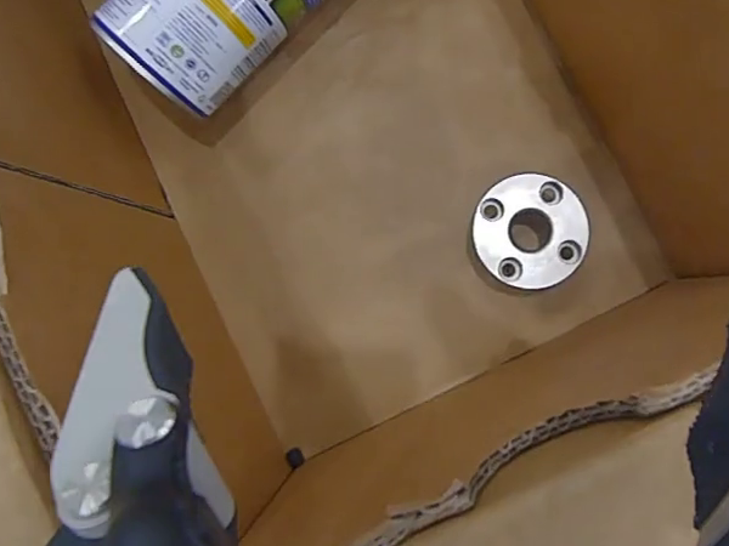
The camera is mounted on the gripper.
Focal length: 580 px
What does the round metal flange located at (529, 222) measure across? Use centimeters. Looks like 5.7cm.
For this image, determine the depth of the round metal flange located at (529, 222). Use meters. Somewhere near 0.292m.
